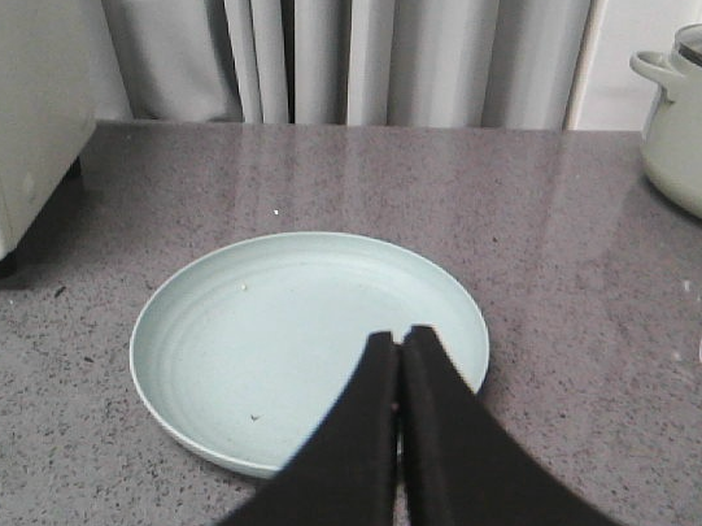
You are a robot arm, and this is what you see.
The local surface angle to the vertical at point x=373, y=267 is 46 deg.
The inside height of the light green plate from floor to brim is 2.2 cm.
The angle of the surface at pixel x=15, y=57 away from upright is 0 deg.
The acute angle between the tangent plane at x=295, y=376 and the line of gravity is 90 deg.
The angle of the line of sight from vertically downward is 56 deg.
